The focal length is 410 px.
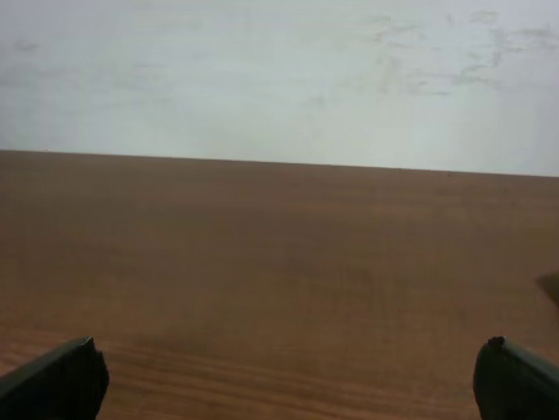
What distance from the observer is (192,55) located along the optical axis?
1.917 ft

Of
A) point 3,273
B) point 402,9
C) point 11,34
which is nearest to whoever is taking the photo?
point 3,273

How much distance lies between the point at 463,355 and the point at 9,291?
40.4 centimetres

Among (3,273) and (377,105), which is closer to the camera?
(3,273)

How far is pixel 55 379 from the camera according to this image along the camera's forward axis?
3.08 inches

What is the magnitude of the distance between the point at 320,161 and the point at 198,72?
0.22 meters

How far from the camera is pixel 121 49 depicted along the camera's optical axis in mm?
599

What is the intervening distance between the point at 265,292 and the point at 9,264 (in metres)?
0.27

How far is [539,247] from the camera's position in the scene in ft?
1.38

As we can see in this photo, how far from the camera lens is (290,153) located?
0.63 metres

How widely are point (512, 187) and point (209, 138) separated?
44.9 cm

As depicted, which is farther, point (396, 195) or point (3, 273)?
point (396, 195)

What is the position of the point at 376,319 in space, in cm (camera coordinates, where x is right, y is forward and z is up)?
(8.2, 33.7, -9.2)

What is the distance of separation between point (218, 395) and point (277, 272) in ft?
0.47

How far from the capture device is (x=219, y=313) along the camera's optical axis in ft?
1.15

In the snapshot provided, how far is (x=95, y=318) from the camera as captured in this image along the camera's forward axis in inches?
13.73

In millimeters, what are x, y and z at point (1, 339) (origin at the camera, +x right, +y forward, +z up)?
(-225, 329, -105)

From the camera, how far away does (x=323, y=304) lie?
0.36 metres

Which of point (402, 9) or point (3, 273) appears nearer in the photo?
point (3, 273)

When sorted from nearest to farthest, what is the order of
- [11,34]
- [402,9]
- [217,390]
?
1. [217,390]
2. [402,9]
3. [11,34]

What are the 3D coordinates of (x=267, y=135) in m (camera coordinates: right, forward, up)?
(-0.018, 0.621, 0.115)

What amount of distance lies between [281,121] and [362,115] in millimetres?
120

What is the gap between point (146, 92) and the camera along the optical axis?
24.62 inches
